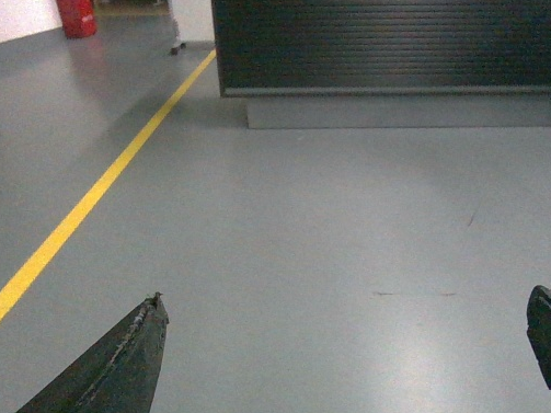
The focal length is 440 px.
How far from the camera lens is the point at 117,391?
7.9 cm

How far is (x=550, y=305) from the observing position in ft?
0.281

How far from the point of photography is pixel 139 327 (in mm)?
88

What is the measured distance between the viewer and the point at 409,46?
166.2cm

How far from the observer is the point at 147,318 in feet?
0.299

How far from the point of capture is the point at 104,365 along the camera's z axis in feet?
0.255
